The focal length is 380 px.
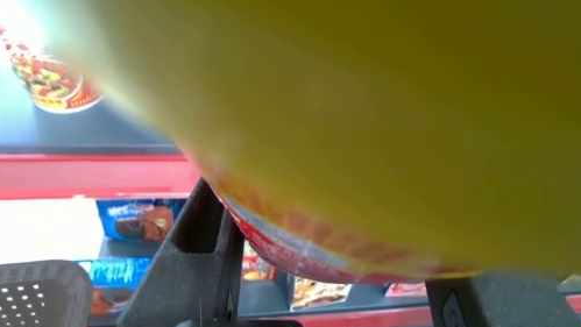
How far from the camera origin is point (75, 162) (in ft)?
1.047

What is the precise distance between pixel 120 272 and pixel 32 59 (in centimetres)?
36.4

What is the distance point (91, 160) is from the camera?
0.321 meters

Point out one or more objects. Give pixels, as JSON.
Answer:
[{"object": "yellow-lidded chip can", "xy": [389, 84]}]

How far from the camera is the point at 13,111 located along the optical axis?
13.35 inches

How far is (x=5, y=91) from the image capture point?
355 mm

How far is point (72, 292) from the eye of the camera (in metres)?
0.300

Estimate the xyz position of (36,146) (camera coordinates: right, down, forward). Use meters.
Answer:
(-0.213, -0.015, 0.318)

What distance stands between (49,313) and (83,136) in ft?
0.496

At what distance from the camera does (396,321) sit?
0.685 meters

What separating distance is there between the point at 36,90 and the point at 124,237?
0.423 metres

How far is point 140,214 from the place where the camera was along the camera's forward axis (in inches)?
25.70

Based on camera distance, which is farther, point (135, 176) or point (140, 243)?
point (140, 243)

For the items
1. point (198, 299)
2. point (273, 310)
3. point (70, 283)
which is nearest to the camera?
point (198, 299)

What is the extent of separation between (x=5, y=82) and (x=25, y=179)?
0.378ft

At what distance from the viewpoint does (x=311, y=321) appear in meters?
0.657

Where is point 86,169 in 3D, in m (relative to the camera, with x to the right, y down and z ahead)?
(-0.173, 0.005, 0.323)

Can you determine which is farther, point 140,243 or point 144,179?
point 140,243
